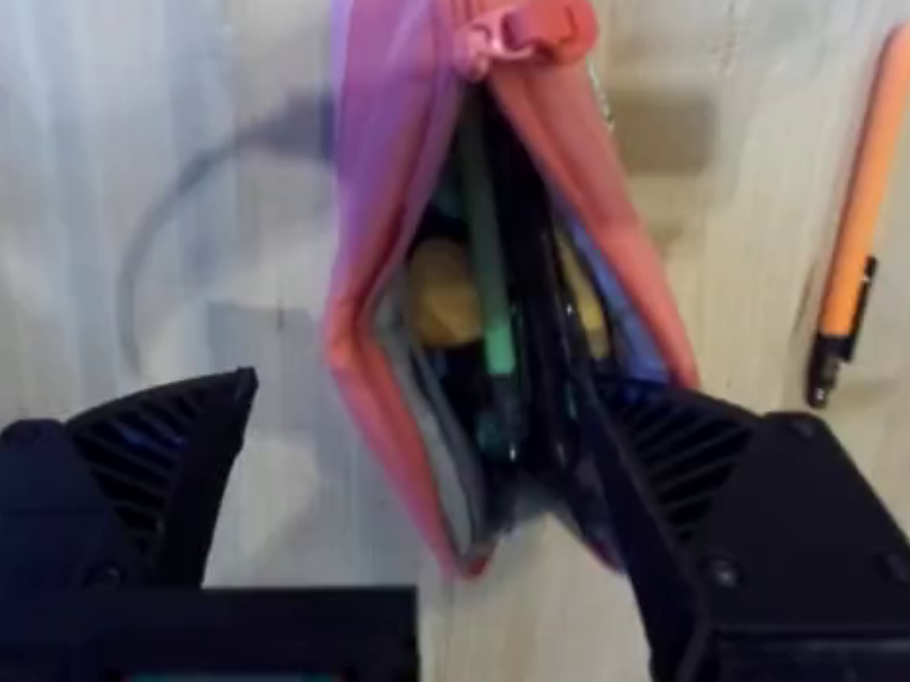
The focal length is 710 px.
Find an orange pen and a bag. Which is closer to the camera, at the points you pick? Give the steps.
Orange pen: pixel (853, 269), depth ≈ 27.0 cm
Bag: pixel (427, 41), depth ≈ 17.6 cm
Compare the depths: 17.6 < 27.0
Closer to the camera: bag
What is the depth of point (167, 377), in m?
0.302
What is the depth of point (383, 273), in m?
0.212
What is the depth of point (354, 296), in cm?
21.4
